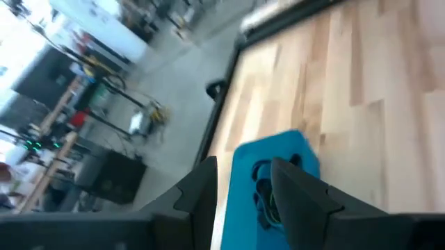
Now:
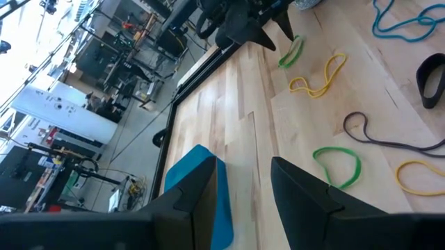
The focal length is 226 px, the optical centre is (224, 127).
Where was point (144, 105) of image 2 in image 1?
[178, 31]
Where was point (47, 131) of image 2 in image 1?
[79, 35]
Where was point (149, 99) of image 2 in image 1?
[186, 26]
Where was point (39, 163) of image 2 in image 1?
[70, 68]
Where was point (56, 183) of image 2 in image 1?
[86, 93]
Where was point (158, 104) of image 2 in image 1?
[194, 34]
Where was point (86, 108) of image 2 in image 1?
[120, 21]
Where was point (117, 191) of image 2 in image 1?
[139, 113]
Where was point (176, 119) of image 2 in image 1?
[239, 69]
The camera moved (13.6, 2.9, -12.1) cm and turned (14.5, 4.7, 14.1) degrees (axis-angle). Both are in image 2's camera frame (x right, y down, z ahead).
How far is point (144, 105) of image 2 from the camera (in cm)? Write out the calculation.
Same point in image 1: (178, 31)
Lens distortion: small
Without the rotation = (178, 31) rotated by (-14.5, -4.7, -14.1) degrees = (148, 107)
Disparity in x = 148 - 144 = 4 px, too small to triangulate
Depth: about 470.9 cm
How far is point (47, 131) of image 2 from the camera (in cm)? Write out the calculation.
Same point in image 1: (79, 35)
Lens distortion: small
Without the rotation = (79, 35) rotated by (-14.5, -4.7, -14.1) degrees = (48, 132)
Disparity in x = 48 - 47 = 1 px, too small to triangulate
Depth: about 461.7 cm
